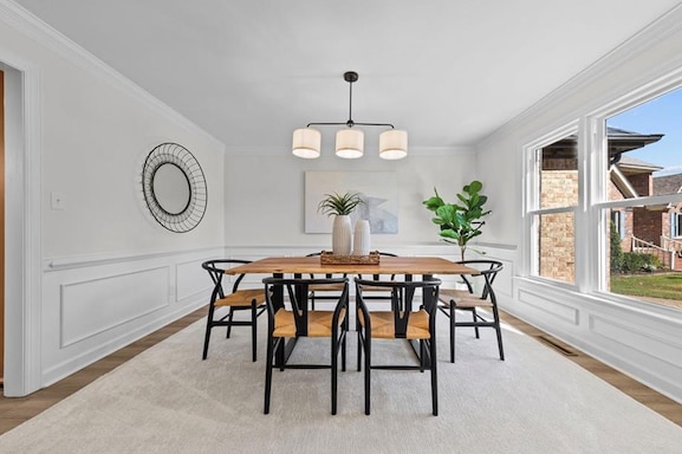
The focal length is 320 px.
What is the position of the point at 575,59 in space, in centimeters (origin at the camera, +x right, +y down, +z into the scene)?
(187, -133, 258)

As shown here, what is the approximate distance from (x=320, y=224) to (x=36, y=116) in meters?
3.60

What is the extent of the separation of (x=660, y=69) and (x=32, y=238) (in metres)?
4.34

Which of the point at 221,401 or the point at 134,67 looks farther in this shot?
the point at 134,67

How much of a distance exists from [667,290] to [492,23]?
2178mm

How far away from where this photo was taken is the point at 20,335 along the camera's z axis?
2163mm

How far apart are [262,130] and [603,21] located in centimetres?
372

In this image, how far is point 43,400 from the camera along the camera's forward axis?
208 cm

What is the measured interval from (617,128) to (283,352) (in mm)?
3253

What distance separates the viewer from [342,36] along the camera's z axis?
231 cm

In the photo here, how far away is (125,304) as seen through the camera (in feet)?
10.1

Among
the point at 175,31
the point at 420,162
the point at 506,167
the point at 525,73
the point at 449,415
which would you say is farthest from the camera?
the point at 420,162

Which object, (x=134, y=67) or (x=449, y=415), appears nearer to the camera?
(x=449, y=415)

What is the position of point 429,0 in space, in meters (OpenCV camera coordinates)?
(0.53, -1.35, 1.96)

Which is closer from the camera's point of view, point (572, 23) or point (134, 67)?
point (572, 23)

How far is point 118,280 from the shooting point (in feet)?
9.81

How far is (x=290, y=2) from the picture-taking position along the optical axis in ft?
6.58

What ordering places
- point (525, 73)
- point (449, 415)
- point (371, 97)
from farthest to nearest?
point (371, 97)
point (525, 73)
point (449, 415)

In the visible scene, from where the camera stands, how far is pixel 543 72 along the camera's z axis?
280 centimetres

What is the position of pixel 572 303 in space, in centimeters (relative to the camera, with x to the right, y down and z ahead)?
(213, 70, 291)

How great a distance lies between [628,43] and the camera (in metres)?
2.31

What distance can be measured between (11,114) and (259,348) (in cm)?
242

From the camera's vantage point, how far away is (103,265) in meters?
2.80
